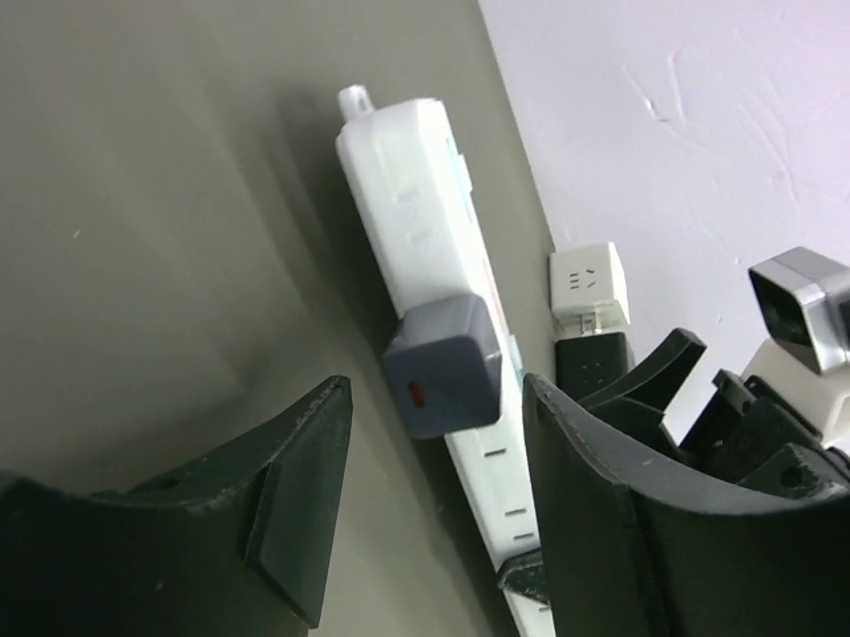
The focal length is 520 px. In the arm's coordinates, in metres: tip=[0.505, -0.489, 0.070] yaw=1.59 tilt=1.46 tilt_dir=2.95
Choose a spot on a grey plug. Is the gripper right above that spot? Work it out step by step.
Grey plug: at (445, 365)
Where the gripper would land: (435, 386)
Error right in the image: about -0.009 m
Error up in the image: about 0.001 m
Image right, in the arm's axes = (cos(yaw), sin(yaw)) = (cos(1.59), sin(1.59)) = (-0.019, 1.000)
Image up, in the arm's axes = (-sin(yaw), cos(yaw)) = (-1.000, -0.019)
Move = error right * image right + error up * image up = -0.009 * (-0.019, 1.000) + 0.001 * (-1.000, -0.019) = (-0.001, -0.009) m
Goal = tip + move = (0.505, -0.489) + (-0.001, -0.009) = (0.504, -0.498) m
Length of the move = sqrt((-0.001)^2 + (-0.009)^2) = 0.009 m
Lined up (within 0.02 m)? 0.009 < 0.02, so yes
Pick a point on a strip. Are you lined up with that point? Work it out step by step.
Strip: at (405, 199)
Where the gripper would land: (435, 386)
Error right in the image: about -0.021 m
Error up in the image: about 0.052 m
Image right, in the arm's axes = (cos(yaw), sin(yaw)) = (cos(1.59), sin(1.59)) = (-0.019, 1.000)
Image up, in the arm's axes = (-sin(yaw), cos(yaw)) = (-1.000, -0.019)
Move = error right * image right + error up * image up = -0.021 * (-0.019, 1.000) + 0.052 * (-1.000, -0.019) = (-0.052, -0.022) m
Goal = tip + move = (0.505, -0.489) + (-0.052, -0.022) = (0.453, -0.511) m
Length of the move = sqrt((-0.052)^2 + (-0.022)^2) = 0.056 m
Lined up (within 0.02 m)? 0.056 >= 0.02, so no
